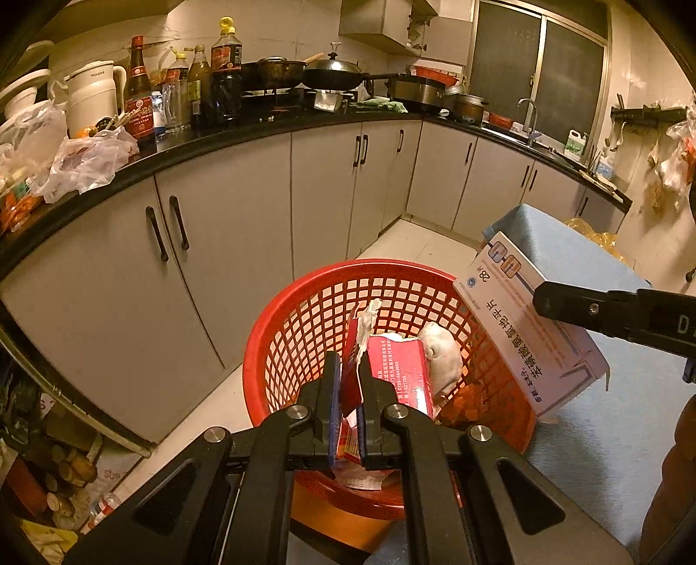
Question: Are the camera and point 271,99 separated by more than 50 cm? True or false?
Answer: True.

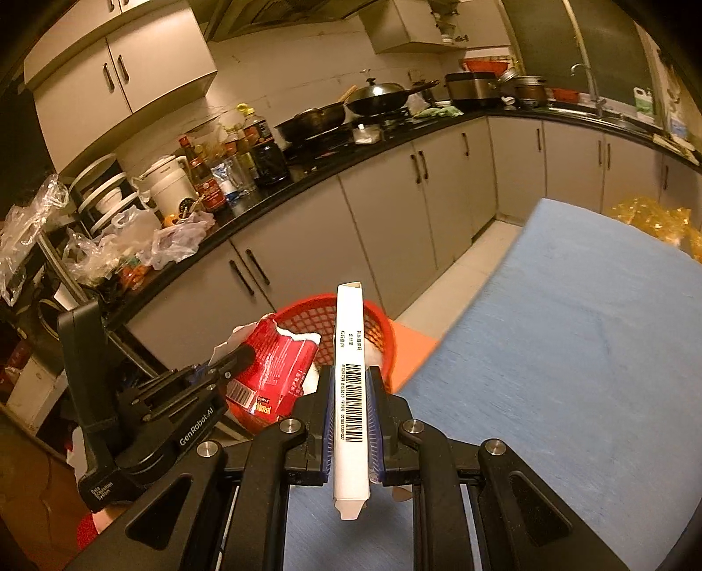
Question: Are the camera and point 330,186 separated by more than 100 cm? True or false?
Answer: False.

